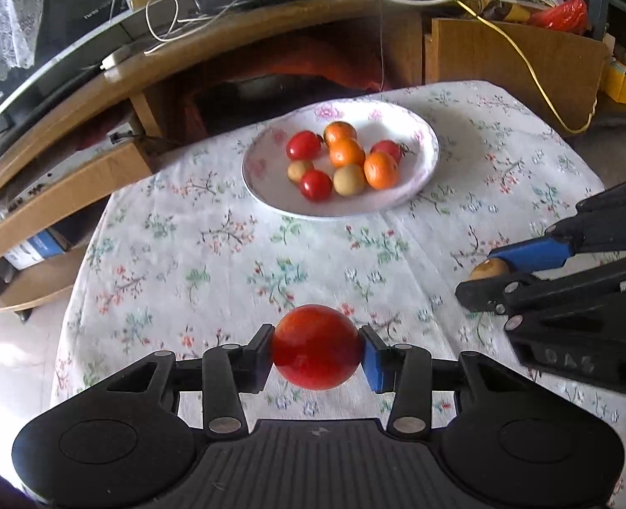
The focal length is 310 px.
**Question:** Depth to the red tomato @ (315, 346), please. [centimeters]
(Use "N/A" if it's out of view.)
**Answer:** approximately 12.4 cm

**Question:** How far are the spot at pixel (221, 32) and the floral tablecloth @ (195, 262) from each other? [centimeters]
(Use "N/A" if it's out of view.)
**Answer:** approximately 27.1 cm

**Question:** Point to a brown fruit, then give the depth in centimeters. (Use "N/A" if it's out of view.)
**Answer:** (489, 268), 15.2 cm

